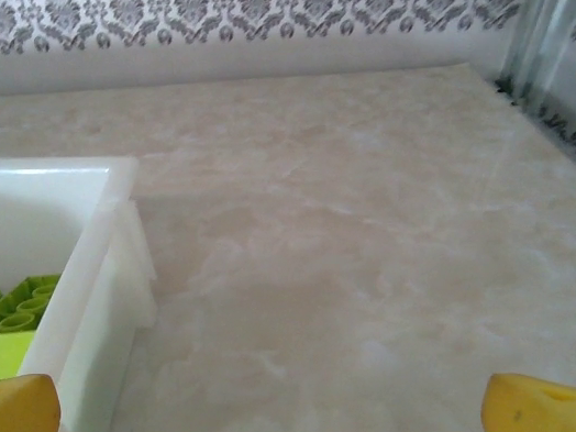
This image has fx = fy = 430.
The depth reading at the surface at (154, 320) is 8.5 inches.
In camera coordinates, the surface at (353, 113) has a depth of 15.3 inches.
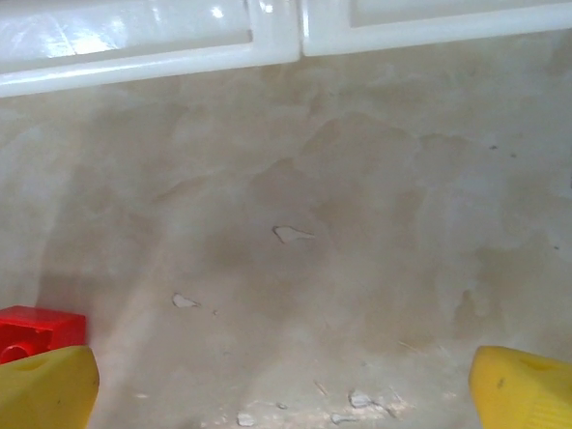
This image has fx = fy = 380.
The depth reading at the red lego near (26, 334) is 5.4 inches.
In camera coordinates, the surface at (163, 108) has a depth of 6.3 inches.
